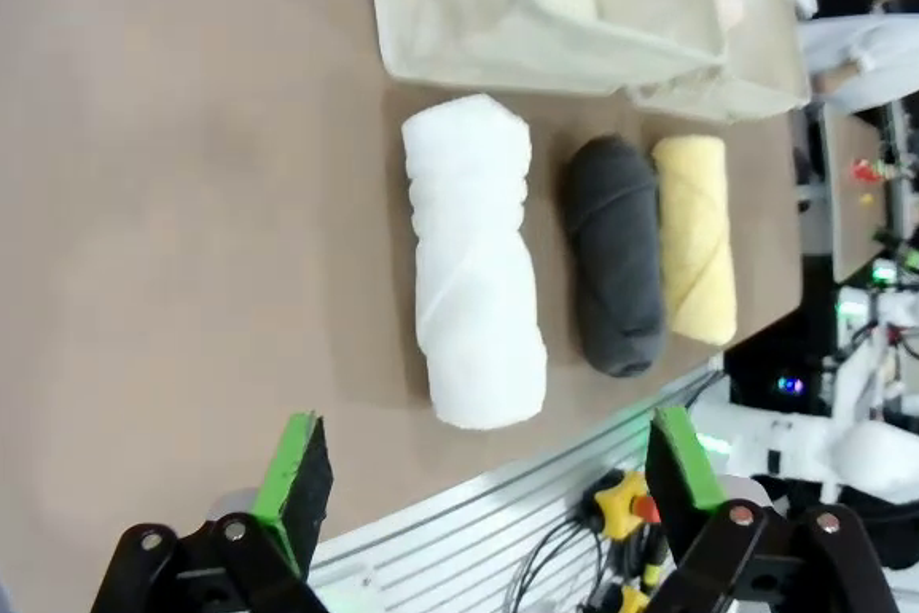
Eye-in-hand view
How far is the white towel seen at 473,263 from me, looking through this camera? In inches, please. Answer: 14.0 in
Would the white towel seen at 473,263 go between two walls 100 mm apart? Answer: yes
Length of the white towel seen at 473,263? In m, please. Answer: 0.212 m
